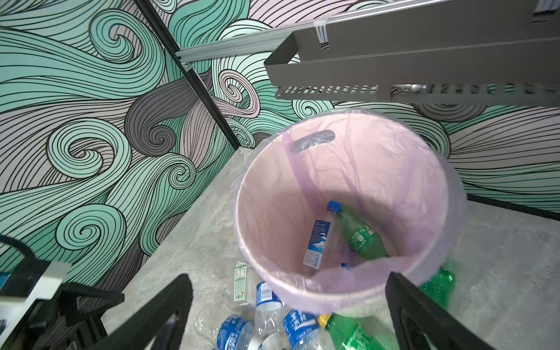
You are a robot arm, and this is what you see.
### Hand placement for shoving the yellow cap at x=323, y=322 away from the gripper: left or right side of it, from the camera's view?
Left.

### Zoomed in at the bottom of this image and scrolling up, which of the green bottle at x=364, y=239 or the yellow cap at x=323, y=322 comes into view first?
The yellow cap.

